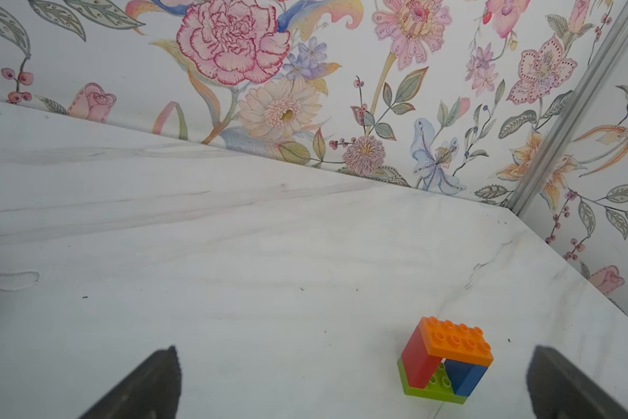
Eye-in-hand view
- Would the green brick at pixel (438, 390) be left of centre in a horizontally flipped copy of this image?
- yes
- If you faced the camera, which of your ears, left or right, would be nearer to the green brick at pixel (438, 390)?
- left
